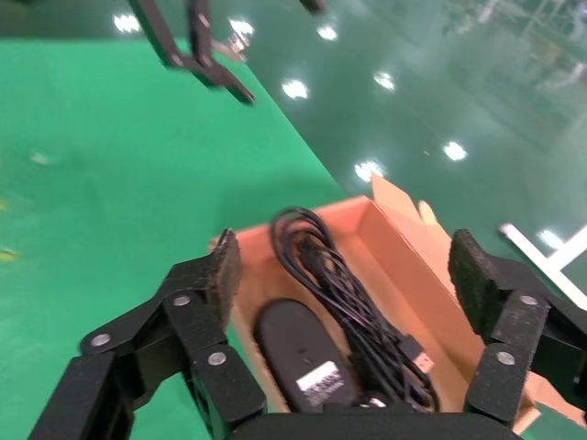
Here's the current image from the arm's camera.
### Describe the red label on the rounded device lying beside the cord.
The label is white, not red.

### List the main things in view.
Open box, bundled black cable, black rounded device, gripper, green surface

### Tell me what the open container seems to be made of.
It seems to be made of cardboard.

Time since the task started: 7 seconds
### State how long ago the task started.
7 seconds

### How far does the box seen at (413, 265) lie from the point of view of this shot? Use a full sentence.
Measured from the camera, the box seen at (413, 265) is 0.428 meters away.

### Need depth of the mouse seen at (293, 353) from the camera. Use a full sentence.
The camera sees the mouse seen at (293, 353) at a depth of 0.348 meters.

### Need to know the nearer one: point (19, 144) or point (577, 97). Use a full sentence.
In the depth comparison of point (19, 144) and point (577, 97), the closer one is point (19, 144).

